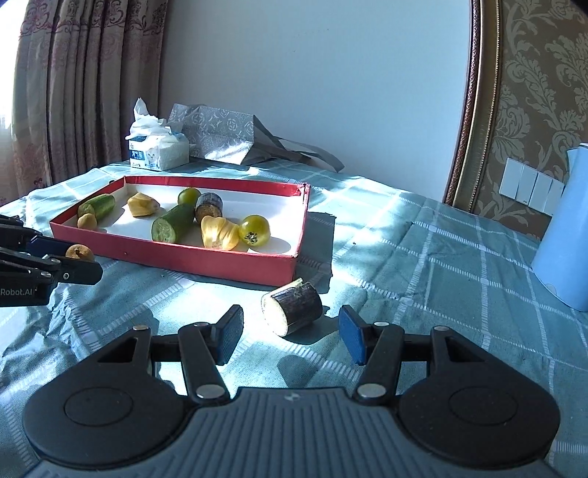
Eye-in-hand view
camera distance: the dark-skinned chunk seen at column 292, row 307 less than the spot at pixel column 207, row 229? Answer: yep
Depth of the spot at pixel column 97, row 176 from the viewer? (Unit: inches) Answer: 20 in
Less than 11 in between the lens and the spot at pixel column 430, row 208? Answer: nope
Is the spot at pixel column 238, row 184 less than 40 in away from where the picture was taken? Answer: yep
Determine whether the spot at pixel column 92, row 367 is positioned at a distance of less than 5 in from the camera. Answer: yep
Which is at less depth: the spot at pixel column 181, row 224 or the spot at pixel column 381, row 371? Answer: the spot at pixel column 381, row 371
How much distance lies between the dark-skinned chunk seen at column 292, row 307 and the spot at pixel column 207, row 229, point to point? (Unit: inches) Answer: 6 in
